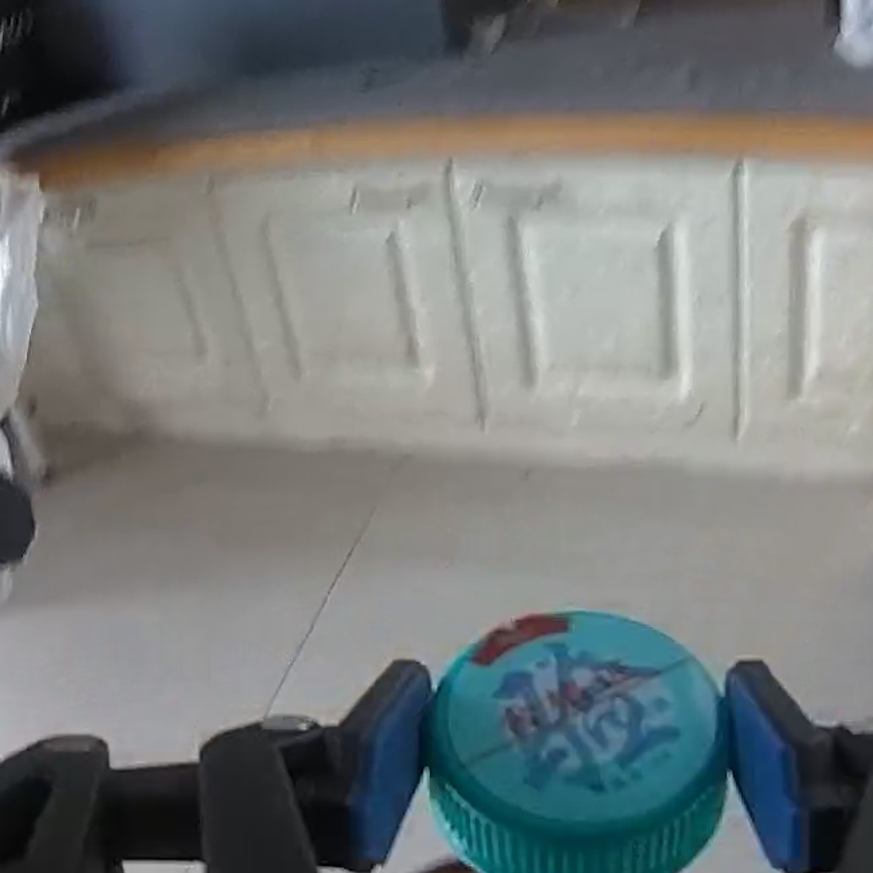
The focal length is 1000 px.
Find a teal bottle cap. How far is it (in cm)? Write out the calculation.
Pixel: (579, 754)
Edges: (426, 756), (725, 756)
Size in the image = 725 - 426 = 299 px
Physical size ≈ 3.8 cm
Depth = focal length · physical size / size in the image = 1000 · 3.8 / 299 = 12.7 cm
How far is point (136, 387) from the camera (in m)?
1.515
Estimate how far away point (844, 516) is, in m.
1.278
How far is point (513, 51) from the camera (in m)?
1.297
